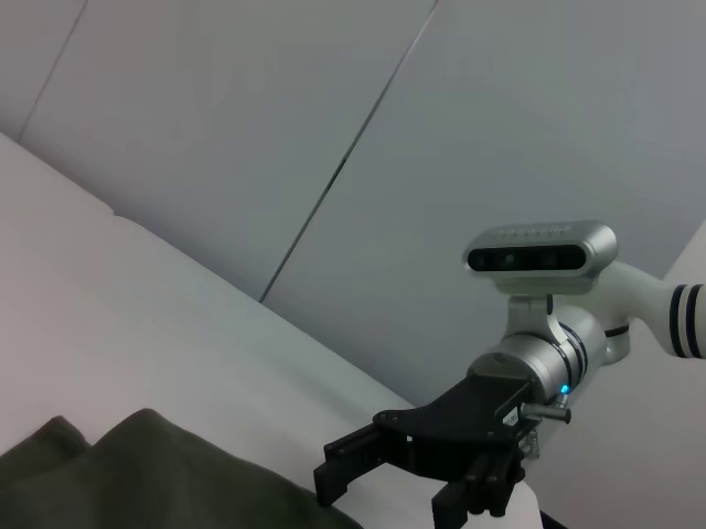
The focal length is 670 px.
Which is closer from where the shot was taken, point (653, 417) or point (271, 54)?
point (271, 54)

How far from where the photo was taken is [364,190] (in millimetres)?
838

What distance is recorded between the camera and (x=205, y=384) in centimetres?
54.1

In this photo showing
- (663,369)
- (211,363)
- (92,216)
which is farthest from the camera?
(663,369)

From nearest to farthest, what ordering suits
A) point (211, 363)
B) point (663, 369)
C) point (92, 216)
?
point (211, 363) < point (92, 216) < point (663, 369)

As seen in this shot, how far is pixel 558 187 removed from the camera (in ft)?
2.616

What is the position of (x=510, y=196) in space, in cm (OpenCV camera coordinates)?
(19.7, -8.8, 80.8)

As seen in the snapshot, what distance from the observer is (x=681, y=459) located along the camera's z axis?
1.230 meters

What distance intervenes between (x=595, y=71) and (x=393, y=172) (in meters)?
0.256

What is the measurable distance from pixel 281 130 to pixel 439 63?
209mm

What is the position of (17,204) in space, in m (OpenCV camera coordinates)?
(-0.328, -0.065, 0.679)

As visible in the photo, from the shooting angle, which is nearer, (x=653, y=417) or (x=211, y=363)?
(x=211, y=363)

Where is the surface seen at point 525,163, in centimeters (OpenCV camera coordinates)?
(21.3, -12.6, 80.0)

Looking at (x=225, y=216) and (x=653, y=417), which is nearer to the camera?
(x=225, y=216)

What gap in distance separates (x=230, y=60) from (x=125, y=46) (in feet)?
0.461

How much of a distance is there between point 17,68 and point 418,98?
1.744 feet

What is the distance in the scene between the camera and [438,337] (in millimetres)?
846

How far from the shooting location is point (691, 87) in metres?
0.758

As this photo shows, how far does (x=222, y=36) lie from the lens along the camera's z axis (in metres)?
0.844

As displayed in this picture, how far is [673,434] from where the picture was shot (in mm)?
1227

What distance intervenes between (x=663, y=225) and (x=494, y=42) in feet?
0.947

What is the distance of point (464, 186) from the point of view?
81.6 cm

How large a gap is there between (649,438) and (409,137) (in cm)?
78.2
